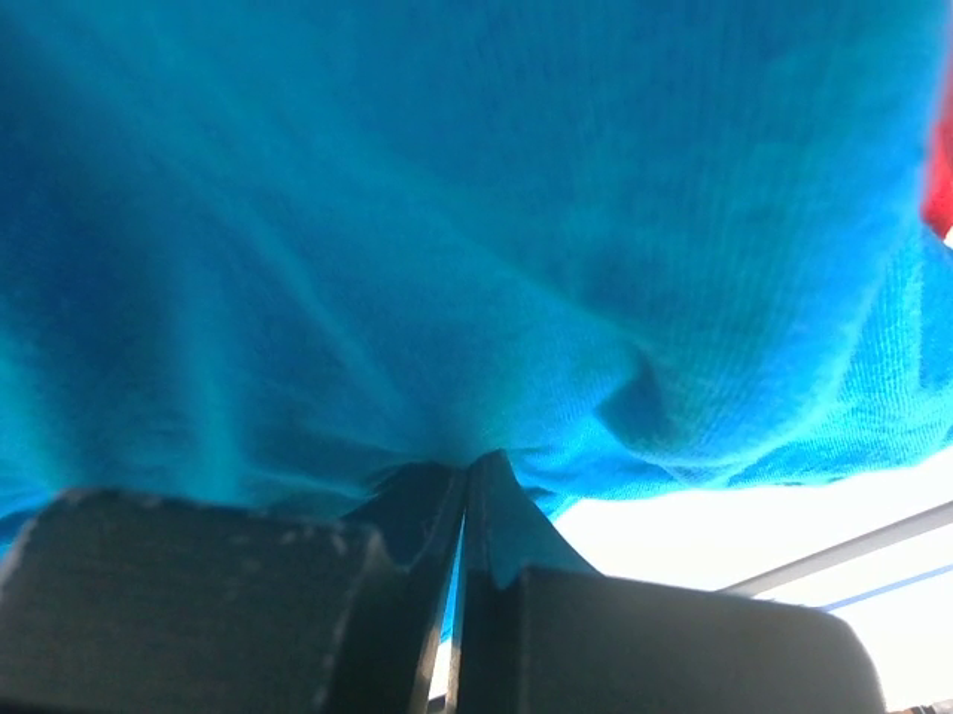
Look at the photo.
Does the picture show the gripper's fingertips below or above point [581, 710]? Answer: above
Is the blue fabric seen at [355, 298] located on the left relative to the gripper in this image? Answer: yes
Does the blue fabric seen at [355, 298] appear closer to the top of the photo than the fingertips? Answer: yes
